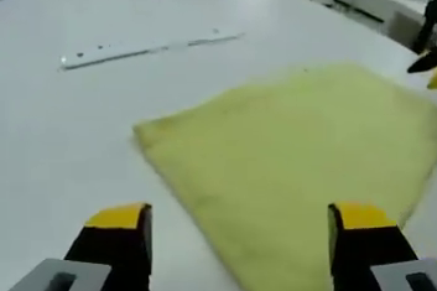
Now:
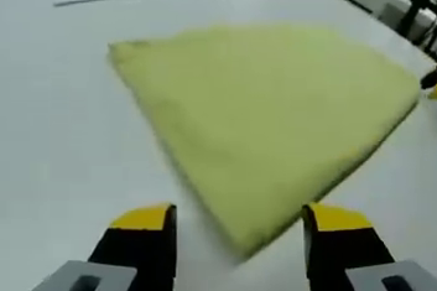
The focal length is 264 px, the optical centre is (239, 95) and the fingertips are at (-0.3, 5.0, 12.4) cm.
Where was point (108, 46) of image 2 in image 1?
[132, 128]
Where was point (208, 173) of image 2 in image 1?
[249, 261]
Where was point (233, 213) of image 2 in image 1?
out of view
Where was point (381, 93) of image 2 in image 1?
[414, 141]
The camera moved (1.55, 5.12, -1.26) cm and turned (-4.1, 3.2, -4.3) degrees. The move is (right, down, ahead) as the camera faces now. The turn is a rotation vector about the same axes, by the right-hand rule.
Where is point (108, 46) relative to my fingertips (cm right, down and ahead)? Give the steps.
Match in image 1: (132, 128)
Lens distortion: too large to triangulate
Depth by eye ~ 24.0 cm
Right of the camera ~ -13.2 cm
Down from the camera ~ -4.9 cm
Offset = (right, down, depth) - fingertips = (-13.2, -4.9, 24.0) - (-0.3, 5.0, 12.4) = (-12.9, -9.9, 11.6) cm
Would closing now pinch that exact spot? no
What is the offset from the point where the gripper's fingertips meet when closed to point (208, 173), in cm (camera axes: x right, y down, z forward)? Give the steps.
Match in image 1: (249, 261)
Lens distortion: too large to triangulate
Depth by eye ~ 15.2 cm
Right of the camera ~ -1.8 cm
Down from the camera ~ 4.7 cm
Offset = (right, down, depth) - fingertips = (-1.8, 4.7, 15.2) - (-0.3, 5.0, 12.4) = (-1.5, -0.3, 2.8) cm
Would closing now pinch that exact spot? no
